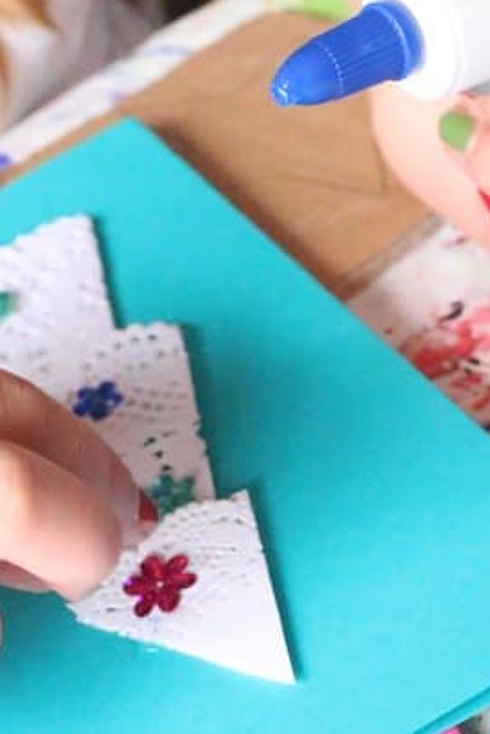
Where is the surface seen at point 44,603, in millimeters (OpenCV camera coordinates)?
(-61, 72, 421)

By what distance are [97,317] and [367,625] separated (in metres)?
0.18

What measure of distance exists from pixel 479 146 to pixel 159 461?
142 mm

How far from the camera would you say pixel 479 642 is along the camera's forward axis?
386mm

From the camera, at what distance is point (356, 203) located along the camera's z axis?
1.81 feet

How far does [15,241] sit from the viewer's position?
56 centimetres

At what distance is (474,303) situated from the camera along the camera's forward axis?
504 millimetres

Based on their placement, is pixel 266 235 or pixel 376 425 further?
pixel 266 235

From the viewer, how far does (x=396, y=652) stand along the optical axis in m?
0.39

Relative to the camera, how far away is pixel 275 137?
0.59m

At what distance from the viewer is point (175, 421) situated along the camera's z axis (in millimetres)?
471

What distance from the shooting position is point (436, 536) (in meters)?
0.41

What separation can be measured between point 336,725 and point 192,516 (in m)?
0.09

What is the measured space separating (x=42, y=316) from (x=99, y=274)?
28mm

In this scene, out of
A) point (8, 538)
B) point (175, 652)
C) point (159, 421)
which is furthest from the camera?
point (159, 421)

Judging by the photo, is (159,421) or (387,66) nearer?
(387,66)

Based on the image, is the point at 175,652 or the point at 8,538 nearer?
the point at 8,538

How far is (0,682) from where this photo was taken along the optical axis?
1.33ft

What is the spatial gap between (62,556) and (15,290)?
0.69 feet

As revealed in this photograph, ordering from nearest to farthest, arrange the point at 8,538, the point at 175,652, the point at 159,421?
1. the point at 8,538
2. the point at 175,652
3. the point at 159,421

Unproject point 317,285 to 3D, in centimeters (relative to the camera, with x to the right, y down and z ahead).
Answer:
(3, -3, 51)

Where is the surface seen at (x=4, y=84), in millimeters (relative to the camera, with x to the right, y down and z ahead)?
(-117, -136, 698)

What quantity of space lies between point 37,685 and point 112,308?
167 millimetres
